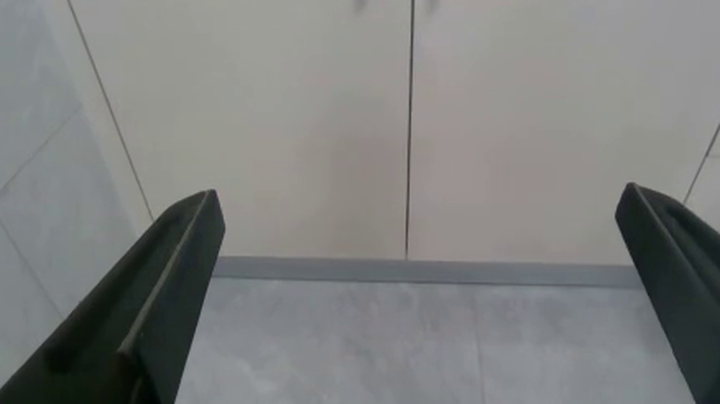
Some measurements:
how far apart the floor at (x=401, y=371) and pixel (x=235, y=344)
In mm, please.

296

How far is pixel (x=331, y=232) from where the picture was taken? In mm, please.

893

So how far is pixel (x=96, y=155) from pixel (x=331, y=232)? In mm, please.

367

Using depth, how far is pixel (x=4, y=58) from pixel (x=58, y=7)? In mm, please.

102

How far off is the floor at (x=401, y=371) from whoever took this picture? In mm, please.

883

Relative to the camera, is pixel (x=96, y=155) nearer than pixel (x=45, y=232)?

No.

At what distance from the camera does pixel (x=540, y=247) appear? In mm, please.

885

